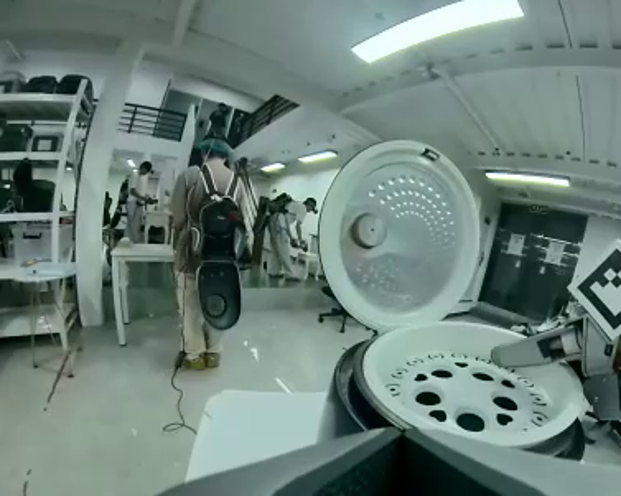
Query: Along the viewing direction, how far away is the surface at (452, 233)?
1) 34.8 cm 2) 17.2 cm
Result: 1)
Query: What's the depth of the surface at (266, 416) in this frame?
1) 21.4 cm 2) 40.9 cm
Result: 2)
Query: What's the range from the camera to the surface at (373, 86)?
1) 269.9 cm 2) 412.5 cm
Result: 1)
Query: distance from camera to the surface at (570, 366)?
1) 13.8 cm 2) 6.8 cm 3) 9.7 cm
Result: 1)
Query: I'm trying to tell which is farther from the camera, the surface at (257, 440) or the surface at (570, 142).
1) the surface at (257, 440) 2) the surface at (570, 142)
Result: 2)
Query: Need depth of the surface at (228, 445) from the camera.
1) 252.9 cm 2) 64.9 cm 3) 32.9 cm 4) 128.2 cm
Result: 3)
